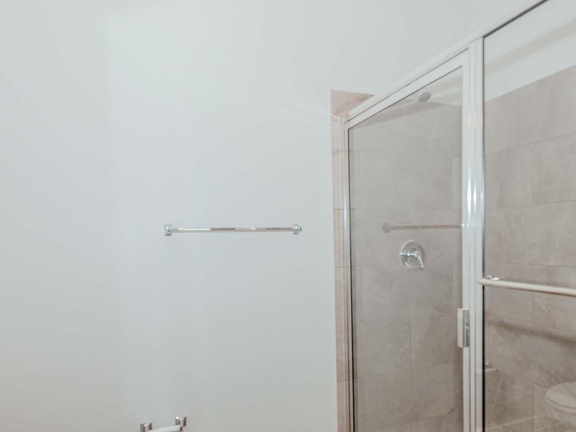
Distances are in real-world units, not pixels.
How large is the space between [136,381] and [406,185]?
137 centimetres

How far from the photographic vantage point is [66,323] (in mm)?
1687

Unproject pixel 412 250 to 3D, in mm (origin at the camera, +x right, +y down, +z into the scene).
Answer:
(504, 139, 1647)

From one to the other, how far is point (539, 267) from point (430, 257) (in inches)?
16.5

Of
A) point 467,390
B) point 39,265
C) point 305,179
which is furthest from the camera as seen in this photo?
point 305,179

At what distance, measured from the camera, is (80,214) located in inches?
68.1

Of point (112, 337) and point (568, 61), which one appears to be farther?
point (112, 337)

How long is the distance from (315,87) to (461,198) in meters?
1.02

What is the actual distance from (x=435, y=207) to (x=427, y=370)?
65cm

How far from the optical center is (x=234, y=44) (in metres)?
1.97

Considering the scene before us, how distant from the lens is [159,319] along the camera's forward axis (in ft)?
5.86

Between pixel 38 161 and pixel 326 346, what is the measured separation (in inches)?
57.2

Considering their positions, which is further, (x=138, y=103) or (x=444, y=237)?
(x=138, y=103)

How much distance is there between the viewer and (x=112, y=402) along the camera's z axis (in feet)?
5.61

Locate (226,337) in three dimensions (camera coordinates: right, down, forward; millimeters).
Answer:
(-272, 546, 1865)

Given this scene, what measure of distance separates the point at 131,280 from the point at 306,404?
39.2 inches

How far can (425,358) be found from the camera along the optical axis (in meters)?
1.60

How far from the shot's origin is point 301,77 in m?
2.05

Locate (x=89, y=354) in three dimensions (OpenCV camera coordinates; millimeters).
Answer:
(-785, 558, 1699)

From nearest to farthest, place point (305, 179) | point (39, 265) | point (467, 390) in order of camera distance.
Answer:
point (467, 390), point (39, 265), point (305, 179)

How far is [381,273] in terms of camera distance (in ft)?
6.06

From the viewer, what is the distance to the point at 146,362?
5.76ft
